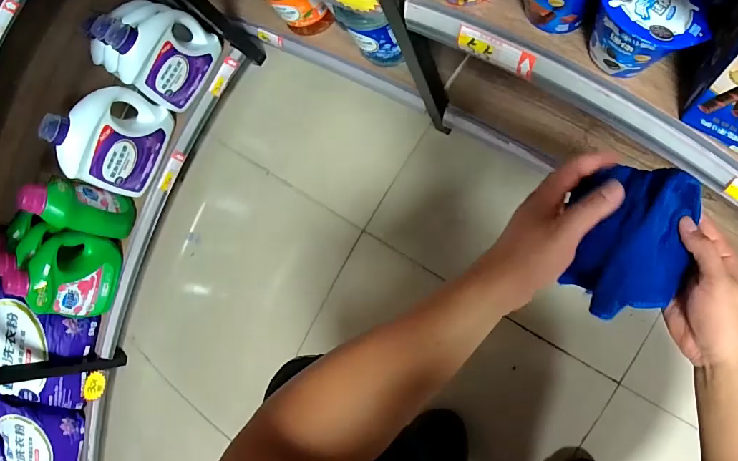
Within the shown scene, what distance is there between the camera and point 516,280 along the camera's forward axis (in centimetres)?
33.2

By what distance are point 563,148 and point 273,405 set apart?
24.36 inches

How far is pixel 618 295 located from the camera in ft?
1.051

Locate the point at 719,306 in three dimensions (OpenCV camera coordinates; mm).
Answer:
(281, 56, 269)

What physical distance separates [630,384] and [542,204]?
59.5 cm

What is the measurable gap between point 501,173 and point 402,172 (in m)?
0.204

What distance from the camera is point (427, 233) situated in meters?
0.886

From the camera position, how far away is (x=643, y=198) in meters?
0.315

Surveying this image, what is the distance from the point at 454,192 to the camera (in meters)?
0.881

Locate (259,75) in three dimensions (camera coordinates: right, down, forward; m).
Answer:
(-0.305, -0.402, 1.081)

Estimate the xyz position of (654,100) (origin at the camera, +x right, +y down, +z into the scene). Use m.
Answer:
(0.278, -0.145, 0.366)

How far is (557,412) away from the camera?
0.736m

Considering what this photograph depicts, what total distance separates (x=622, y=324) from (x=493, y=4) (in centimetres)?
62.5

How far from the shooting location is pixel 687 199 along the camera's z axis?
30.0 cm

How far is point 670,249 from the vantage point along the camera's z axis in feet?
1.030

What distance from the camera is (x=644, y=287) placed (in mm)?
317
